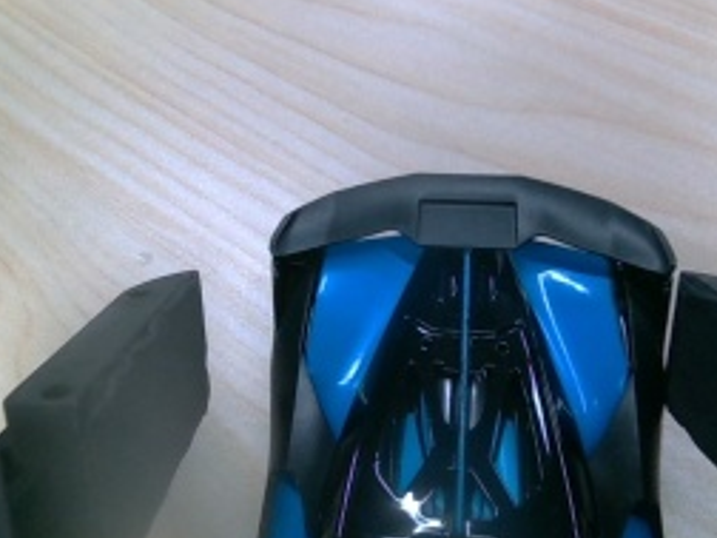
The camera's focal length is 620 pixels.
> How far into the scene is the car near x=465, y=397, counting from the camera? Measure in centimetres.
8.1 centimeters
